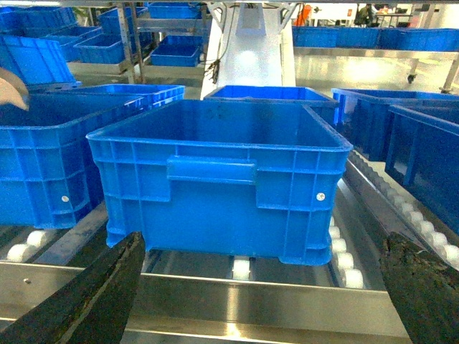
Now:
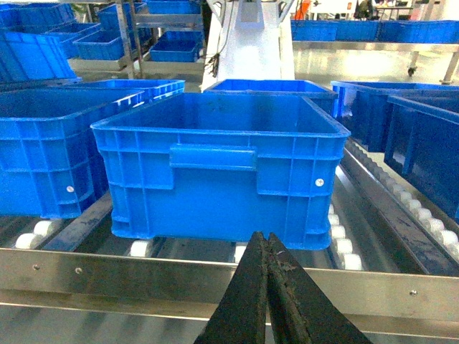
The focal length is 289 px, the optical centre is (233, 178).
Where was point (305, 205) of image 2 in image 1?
[306, 219]
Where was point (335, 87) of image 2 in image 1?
[335, 94]
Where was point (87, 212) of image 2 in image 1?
[82, 223]
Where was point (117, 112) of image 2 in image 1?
[115, 119]
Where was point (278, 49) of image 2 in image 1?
[279, 56]
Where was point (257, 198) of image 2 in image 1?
[256, 212]
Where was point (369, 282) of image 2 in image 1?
[370, 300]
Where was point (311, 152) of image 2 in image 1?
[312, 166]
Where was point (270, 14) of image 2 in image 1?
[272, 21]
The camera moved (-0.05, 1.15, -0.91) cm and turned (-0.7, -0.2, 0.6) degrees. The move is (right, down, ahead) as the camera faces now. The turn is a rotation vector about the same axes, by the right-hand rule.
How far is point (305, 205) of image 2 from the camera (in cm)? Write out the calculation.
Same point in image 1: (306, 219)
Lens distortion: small
Without the rotation = (306, 219) rotated by (0.7, 0.2, -0.6) degrees = (307, 215)
Disparity in y = 215 - 205 = 10 px
Pixels from centre = 215 - 178 = 37 px
Depth = (focal length * move down - pixels from centre * move ahead) / disparity = (289 * 1.15 - 37 * (-0.91)) / 10 = (332.35 - (-33.67)) / 10 = 366.02 / 10 = 36.6 cm
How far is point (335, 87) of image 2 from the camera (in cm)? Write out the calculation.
Same point in image 1: (335, 94)
Lens distortion: small
Without the rotation = (335, 94) rotated by (0.7, 0.2, -0.6) degrees = (336, 89)
Disparity in y = 89 - 87 = 2 px, too small to triangulate
Depth ~ 103.8 cm
